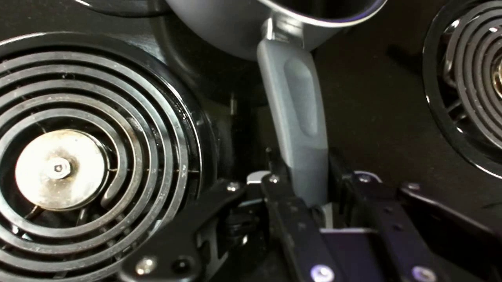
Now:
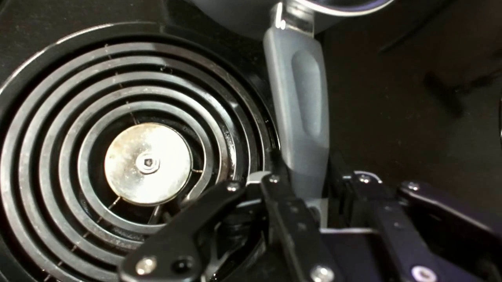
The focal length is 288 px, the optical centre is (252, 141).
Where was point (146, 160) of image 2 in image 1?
[56, 166]
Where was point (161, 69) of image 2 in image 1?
[63, 77]
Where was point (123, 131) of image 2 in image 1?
[31, 141]
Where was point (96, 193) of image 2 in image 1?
[8, 204]
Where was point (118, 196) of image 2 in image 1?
[35, 205]
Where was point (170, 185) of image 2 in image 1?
[86, 187]
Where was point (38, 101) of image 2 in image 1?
out of view
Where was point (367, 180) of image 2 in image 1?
on the gripper
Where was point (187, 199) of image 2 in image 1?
[105, 198]
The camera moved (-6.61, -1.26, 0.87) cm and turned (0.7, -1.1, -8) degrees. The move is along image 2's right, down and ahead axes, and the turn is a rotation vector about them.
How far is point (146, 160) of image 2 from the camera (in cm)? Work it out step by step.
In image 1: (56, 166)
Lens distortion: small
With the camera's turn undone = (56, 166) rotated by (-0.7, 1.1, 8) degrees = (62, 142)
Parallax in x = 62 − 146 = -84 px
Pixels from centre = 62 − 252 = -190 px
Depth = (focal length × move right − pixels from centre × move ahead) / parallax = (288 × (-6.61) − (-190) × 0.87) / (-84) = (-1903.68 − (-165.3)) / (-84) = -1738.38 / (-84) = 20.7 cm
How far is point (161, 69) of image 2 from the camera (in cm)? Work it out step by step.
In image 1: (63, 77)
Lens distortion: small
With the camera's turn undone = (63, 77) rotated by (-0.7, 1.1, 8) degrees = (82, 57)
Parallax in x = 82 − 161 = -79 px
Pixels from centre = 82 − 252 = -170 px
Depth = (focal length × move right − pixels from centre × move ahead) / parallax = (288 × (-6.61) − (-170) × 0.87) / (-79) = (-1903.68 − (-147.9)) / (-79) = -1755.78 / (-79) = 22.2 cm
